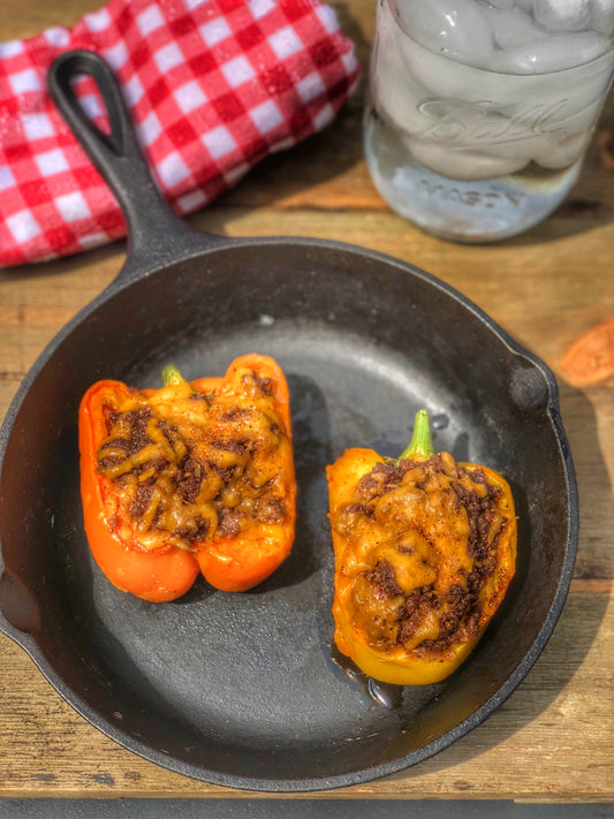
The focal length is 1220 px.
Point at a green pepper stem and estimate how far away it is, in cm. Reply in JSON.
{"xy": [419, 440], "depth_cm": 44.0}
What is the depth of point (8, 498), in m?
0.421
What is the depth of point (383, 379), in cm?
48.3
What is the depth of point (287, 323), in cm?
48.7
